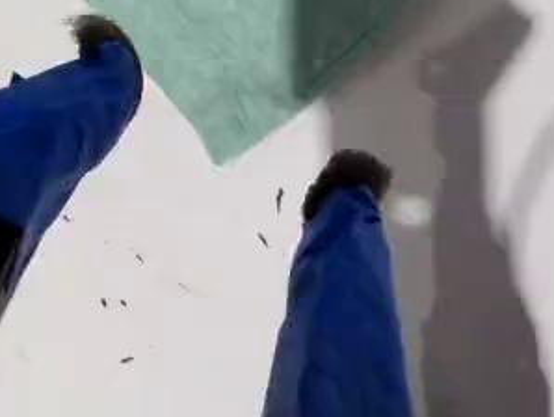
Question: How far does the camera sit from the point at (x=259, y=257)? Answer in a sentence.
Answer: The z-distance from the camera to the point at (x=259, y=257) is 297 millimeters.

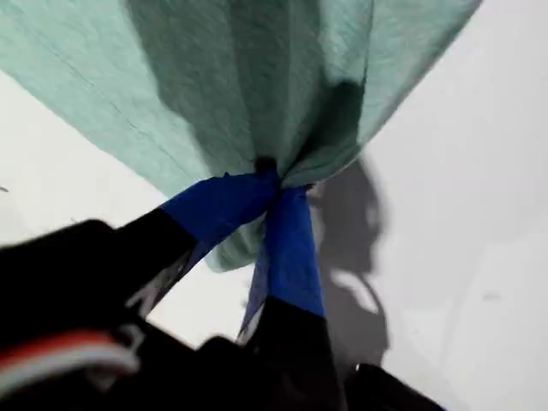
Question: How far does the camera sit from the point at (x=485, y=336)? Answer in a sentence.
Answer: The z-distance from the camera to the point at (x=485, y=336) is 177 millimeters.

